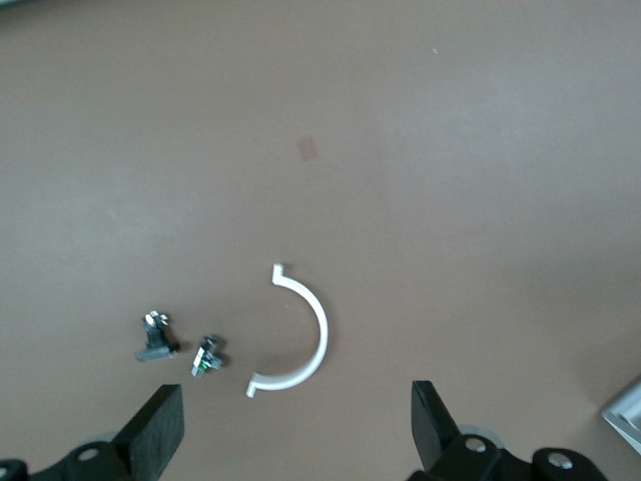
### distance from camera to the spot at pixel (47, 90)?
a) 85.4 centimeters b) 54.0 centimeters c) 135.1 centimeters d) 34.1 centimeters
b) 54.0 centimeters

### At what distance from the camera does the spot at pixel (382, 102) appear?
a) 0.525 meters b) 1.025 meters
a) 0.525 meters

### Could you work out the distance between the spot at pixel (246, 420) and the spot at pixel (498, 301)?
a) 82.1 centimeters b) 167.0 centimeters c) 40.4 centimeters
c) 40.4 centimeters

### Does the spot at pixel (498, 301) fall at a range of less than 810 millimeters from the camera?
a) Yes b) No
a) Yes

